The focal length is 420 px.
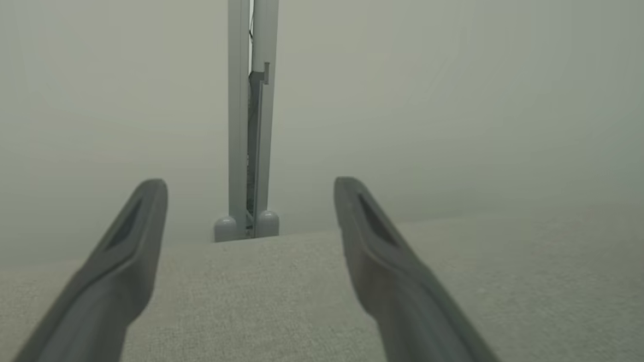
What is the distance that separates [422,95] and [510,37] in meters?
0.18

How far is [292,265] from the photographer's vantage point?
0.40 m

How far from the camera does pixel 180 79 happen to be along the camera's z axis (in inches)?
23.28

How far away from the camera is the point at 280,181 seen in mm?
733

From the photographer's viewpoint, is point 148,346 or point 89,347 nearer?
point 89,347

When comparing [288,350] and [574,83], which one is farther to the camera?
[574,83]

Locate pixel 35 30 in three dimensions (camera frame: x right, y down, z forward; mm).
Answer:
(-379, -202, 498)

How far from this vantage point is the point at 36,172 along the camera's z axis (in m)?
0.57

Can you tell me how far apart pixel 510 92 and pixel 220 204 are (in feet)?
1.81

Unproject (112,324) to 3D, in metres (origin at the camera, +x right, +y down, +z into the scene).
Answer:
(-0.034, 0.024, 0.066)

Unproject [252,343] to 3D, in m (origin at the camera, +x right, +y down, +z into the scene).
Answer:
(-0.049, 0.114, 0.298)

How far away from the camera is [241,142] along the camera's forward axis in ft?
2.20

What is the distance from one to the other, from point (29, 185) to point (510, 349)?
0.64 meters

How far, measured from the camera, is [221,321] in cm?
31.7

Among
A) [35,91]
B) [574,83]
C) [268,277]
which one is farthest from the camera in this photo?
[574,83]

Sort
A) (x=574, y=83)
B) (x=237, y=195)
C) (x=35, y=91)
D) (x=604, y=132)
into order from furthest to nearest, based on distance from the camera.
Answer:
(x=604, y=132)
(x=574, y=83)
(x=237, y=195)
(x=35, y=91)

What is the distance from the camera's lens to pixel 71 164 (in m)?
0.59

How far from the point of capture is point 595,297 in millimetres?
390

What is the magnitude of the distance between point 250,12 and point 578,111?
65.5 cm

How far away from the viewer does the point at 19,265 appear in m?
0.62

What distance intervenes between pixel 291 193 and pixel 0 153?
0.46m

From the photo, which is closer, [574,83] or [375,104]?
[375,104]

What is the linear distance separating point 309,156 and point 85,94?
36.9cm
